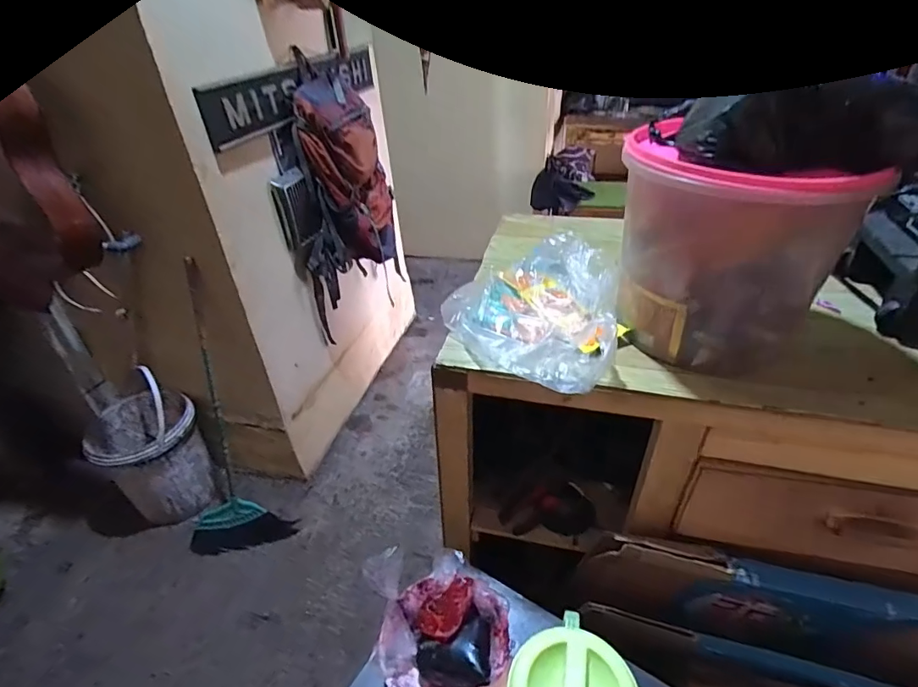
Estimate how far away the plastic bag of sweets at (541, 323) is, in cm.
64.1
